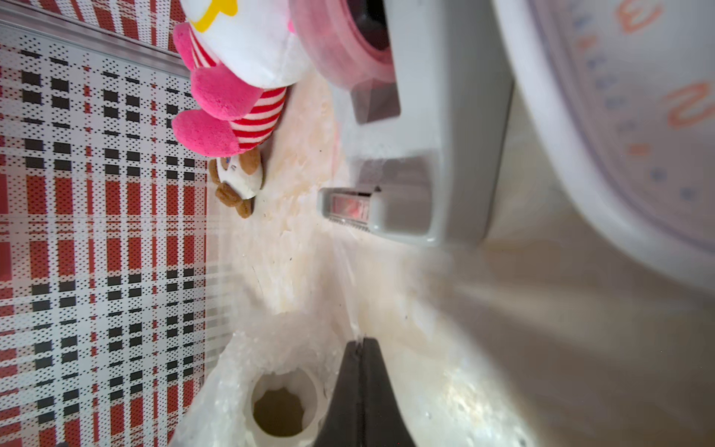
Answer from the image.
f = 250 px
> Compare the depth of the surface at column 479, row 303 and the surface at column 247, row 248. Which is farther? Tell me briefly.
The surface at column 247, row 248 is deeper.
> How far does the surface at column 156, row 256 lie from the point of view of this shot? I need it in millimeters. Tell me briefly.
Depth: 600 mm.
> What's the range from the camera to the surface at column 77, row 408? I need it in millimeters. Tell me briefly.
Roughly 539 mm from the viewpoint.
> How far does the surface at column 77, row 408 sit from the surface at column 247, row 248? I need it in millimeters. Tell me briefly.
About 613 mm apart.
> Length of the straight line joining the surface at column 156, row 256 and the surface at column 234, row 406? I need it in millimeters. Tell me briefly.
About 642 mm apart.
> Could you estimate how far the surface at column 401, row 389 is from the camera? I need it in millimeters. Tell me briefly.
I'd estimate 120 mm.
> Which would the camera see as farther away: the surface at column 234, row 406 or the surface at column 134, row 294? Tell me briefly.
The surface at column 134, row 294.
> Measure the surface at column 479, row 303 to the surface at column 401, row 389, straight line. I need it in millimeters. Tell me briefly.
Close to 60 mm.
